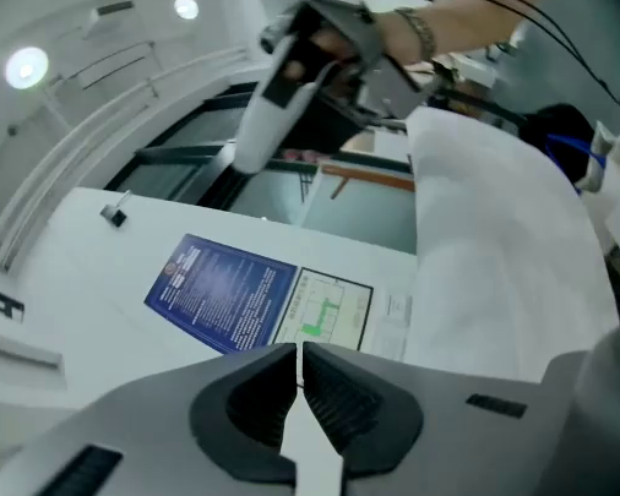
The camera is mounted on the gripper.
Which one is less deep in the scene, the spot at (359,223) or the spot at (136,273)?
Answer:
Closer: the spot at (136,273)
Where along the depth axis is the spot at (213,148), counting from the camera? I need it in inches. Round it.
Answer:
Around 61 in.
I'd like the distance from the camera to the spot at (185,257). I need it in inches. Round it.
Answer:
22 in.
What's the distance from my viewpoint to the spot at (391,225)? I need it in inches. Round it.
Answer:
It's roughly 43 in from the lens.
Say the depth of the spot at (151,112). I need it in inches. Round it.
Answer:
Roughly 76 in.
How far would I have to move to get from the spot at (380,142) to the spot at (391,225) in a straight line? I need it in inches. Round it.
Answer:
38 in
